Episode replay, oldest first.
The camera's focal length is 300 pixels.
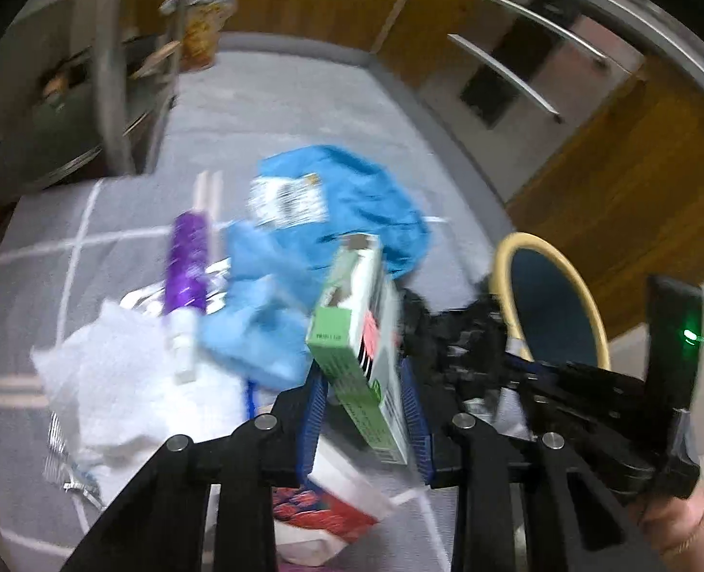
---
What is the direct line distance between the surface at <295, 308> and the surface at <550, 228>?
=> 67.2 cm
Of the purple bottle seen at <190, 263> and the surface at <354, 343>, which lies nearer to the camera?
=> The surface at <354, 343>
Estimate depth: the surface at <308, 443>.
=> 7.3 cm
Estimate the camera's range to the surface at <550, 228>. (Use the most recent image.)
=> 58.6 cm
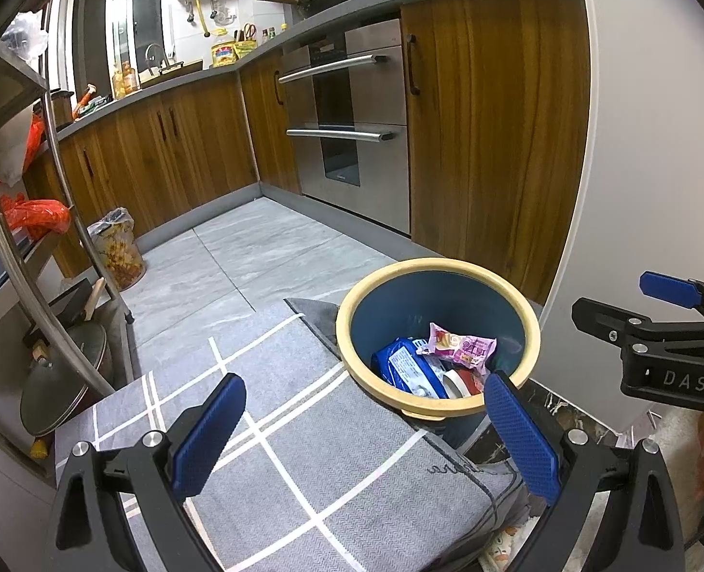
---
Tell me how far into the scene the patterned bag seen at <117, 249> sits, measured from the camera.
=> 92.4 cm
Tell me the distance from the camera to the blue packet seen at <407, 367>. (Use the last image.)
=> 45.4 cm
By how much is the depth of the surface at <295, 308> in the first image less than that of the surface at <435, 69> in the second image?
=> 31.6 cm
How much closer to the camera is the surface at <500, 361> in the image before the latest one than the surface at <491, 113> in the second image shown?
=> 28.7 cm
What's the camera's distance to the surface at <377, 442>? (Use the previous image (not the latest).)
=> 12.6 cm
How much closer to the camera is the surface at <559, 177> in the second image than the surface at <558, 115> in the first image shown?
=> 8.2 cm
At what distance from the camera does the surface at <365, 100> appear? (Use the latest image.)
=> 68.3 cm
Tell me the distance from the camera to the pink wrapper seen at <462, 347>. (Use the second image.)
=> 42.1 cm
